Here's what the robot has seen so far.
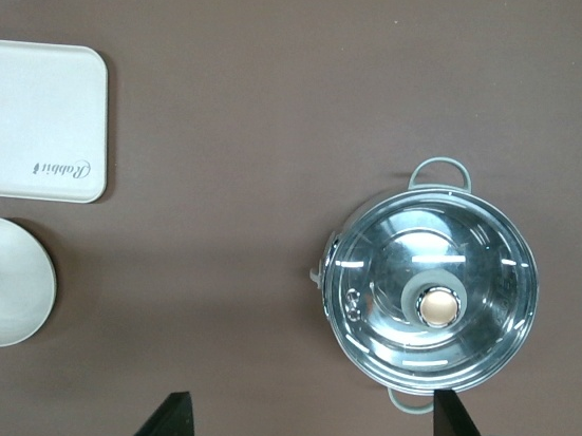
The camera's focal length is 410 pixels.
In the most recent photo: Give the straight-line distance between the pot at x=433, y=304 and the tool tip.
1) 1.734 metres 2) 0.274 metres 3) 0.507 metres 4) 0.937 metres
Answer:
2
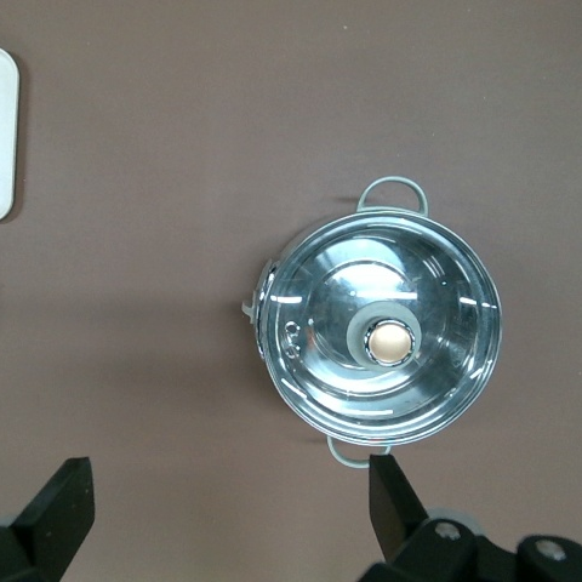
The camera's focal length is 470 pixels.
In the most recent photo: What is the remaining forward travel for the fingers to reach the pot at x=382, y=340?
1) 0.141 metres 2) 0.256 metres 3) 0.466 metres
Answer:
2
